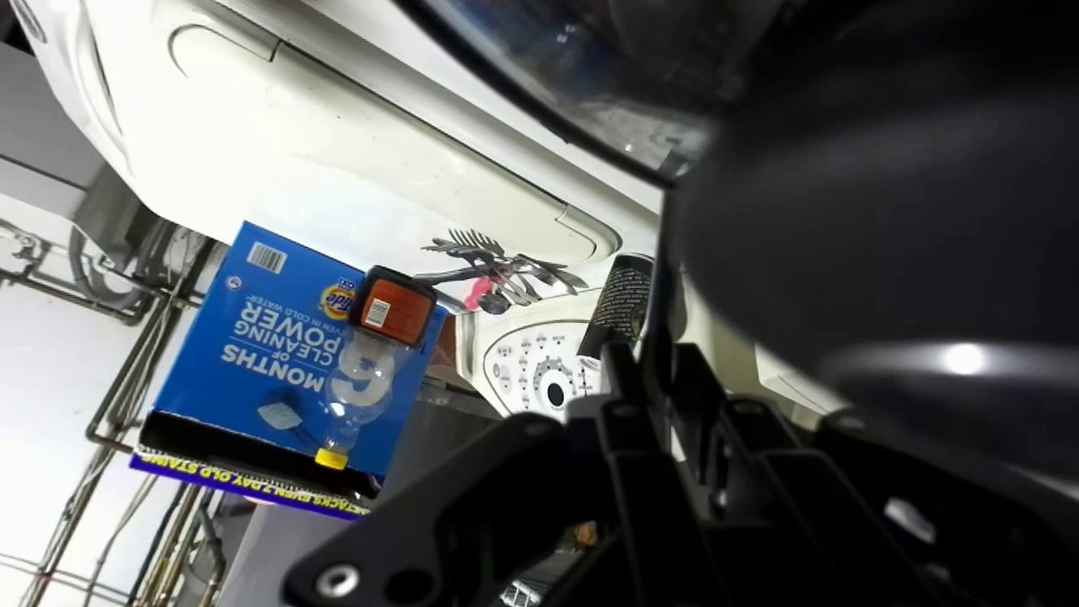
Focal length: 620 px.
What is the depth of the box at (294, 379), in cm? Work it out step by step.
True size ≈ 30.8 cm
Endpoints: (245, 494), (344, 265)
Apparent size = √((344 - 245)² + (494 - 265)²) = 249 px
Depth = focal length × true size / apparent size = 620 × 30.8 / 249 = 76.7 cm
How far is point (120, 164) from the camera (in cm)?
78.8
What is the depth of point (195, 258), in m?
2.11
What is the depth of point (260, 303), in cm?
78.0
